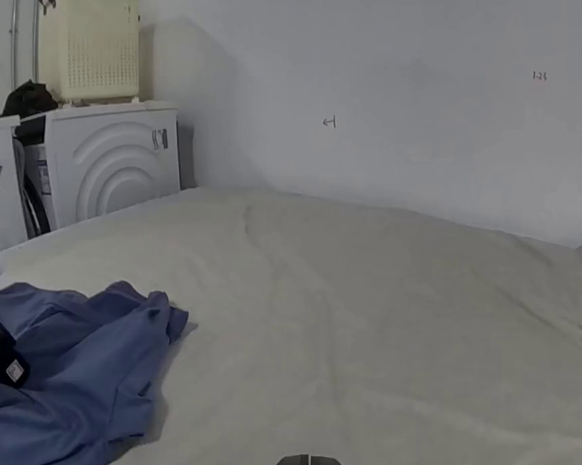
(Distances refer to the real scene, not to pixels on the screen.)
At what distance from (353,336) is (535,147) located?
2.857ft

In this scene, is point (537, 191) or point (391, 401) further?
point (537, 191)

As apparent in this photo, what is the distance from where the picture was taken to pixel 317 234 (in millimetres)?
839

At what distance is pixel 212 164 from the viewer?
1.572 m

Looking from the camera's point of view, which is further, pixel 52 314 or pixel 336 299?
pixel 336 299

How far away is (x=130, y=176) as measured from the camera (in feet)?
4.196

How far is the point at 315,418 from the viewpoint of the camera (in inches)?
12.54

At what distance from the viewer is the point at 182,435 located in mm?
299

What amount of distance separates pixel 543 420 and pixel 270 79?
51.93 inches

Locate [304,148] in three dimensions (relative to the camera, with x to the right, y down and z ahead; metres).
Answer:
(0.045, -0.298, 1.330)

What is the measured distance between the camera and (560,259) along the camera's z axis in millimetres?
740

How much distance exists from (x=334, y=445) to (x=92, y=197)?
113.9 centimetres

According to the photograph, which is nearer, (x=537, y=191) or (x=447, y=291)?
(x=447, y=291)

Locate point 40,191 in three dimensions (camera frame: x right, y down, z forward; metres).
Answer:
(-0.774, -0.154, 1.034)

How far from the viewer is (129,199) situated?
4.213 ft

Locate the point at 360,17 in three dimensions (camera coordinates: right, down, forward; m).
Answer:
(0.211, -0.701, 1.109)

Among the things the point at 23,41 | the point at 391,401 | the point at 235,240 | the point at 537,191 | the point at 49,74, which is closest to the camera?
the point at 391,401

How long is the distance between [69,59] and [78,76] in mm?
79

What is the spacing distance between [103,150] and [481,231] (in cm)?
116.8

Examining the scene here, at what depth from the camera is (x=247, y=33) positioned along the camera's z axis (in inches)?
52.53

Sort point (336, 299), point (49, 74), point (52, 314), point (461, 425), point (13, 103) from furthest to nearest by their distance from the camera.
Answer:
point (49, 74), point (13, 103), point (336, 299), point (52, 314), point (461, 425)

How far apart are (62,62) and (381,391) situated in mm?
1499

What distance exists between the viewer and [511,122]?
0.956 m
